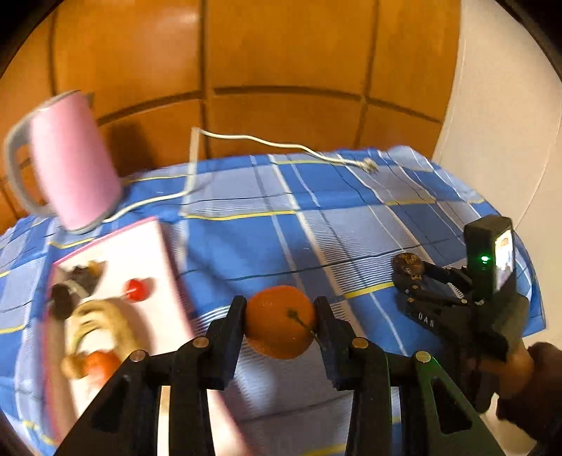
> Would pushing the small red fruit @ [135, 288] to the right, as seen from the camera, move it toward the orange @ [276, 334]?
Yes
> Someone sharing the camera's viewpoint is told to glance toward the small red fruit @ [135, 288]. With 12 o'clock straight ahead, should they glance nearer 3 o'clock or 9 o'clock?
9 o'clock
